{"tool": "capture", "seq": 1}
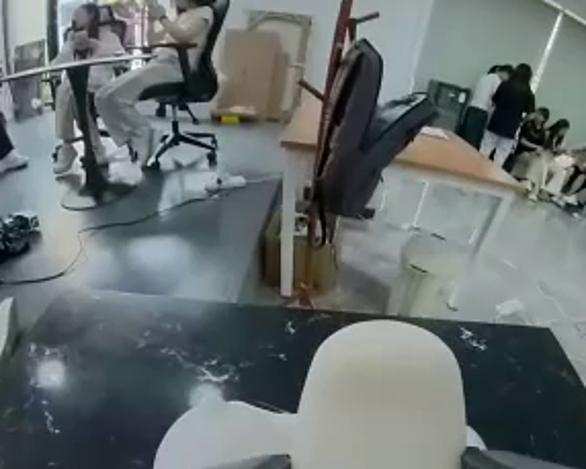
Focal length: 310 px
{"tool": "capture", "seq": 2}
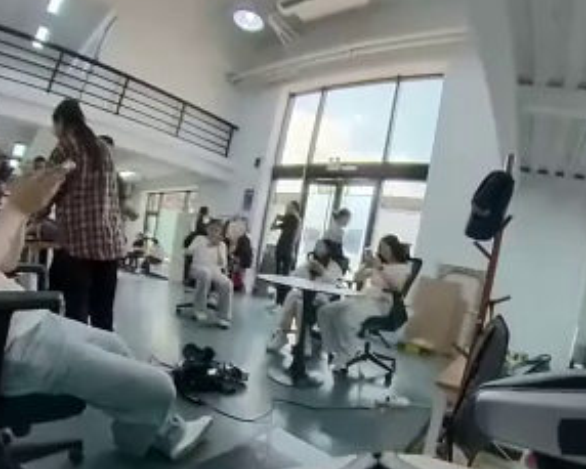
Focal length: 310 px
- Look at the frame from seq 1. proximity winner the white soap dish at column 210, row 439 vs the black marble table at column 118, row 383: The white soap dish.
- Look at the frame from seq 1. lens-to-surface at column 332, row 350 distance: 9.5 cm.
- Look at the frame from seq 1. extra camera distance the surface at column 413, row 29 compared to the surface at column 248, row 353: 307.9 cm.
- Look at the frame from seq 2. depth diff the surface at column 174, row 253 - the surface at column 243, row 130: -118.2 cm.
